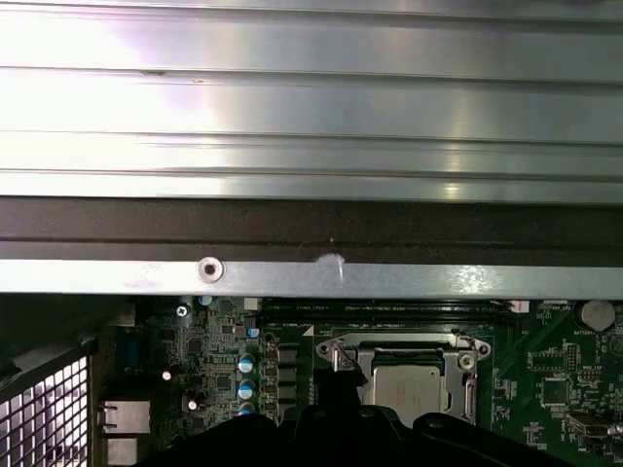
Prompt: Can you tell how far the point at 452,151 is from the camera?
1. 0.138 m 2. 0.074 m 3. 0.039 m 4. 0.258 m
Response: 4

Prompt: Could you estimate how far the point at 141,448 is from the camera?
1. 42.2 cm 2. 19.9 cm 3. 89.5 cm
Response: 2

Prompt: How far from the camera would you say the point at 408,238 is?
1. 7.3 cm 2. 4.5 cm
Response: 1

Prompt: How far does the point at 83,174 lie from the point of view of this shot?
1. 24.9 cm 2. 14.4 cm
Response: 1

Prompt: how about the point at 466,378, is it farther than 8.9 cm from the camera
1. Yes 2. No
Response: 1

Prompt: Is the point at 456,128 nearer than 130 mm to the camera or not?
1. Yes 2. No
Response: 2

